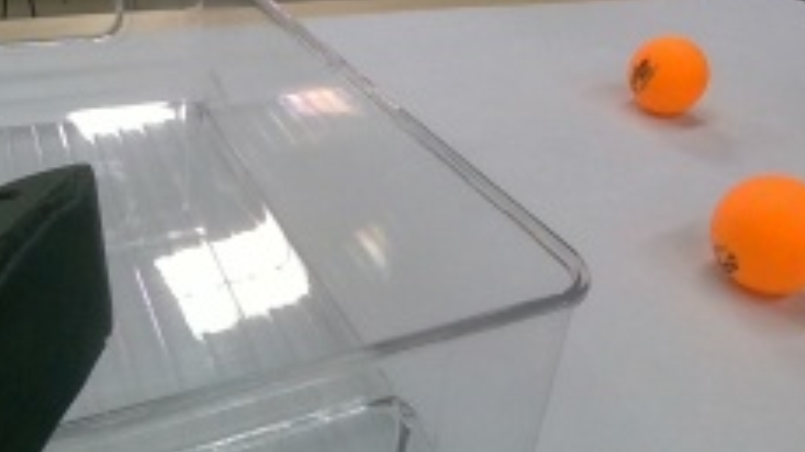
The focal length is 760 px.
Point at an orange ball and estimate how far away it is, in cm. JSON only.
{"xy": [771, 226], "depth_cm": 24.5}
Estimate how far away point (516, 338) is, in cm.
11.8
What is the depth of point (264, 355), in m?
0.213
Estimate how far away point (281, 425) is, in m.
0.104
